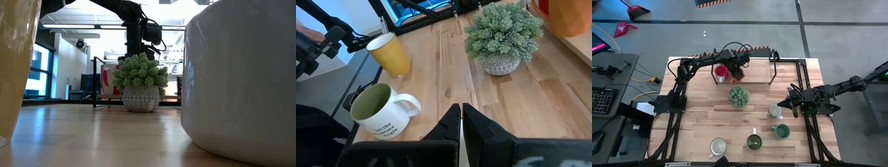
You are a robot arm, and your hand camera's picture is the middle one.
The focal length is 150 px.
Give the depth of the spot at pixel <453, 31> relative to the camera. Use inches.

I'd say 22.7 inches.

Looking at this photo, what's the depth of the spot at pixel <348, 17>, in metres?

2.991 metres.

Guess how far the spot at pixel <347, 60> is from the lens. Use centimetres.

About 279.4 centimetres from the camera.

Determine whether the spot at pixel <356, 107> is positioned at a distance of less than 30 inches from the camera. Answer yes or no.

Yes.

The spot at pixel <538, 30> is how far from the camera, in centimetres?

Maybe 27.6 centimetres.

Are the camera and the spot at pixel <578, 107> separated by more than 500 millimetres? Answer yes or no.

No.

